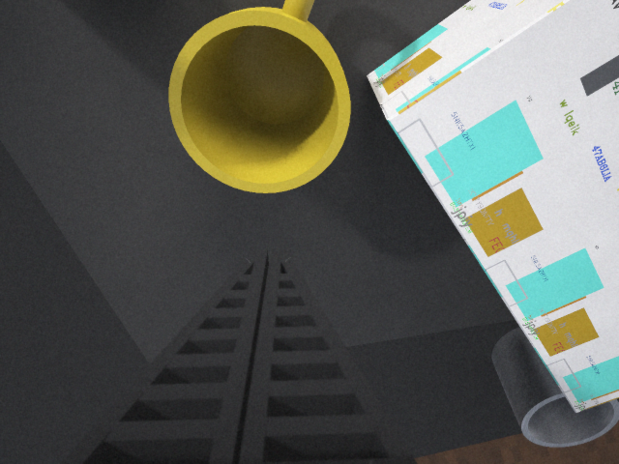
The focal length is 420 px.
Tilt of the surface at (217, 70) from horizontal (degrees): 83°
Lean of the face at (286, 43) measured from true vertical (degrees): 90°
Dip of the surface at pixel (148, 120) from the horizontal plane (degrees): 0°
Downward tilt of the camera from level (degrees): 58°
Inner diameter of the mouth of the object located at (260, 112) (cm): 6.1cm
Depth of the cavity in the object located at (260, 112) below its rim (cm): 6.5cm
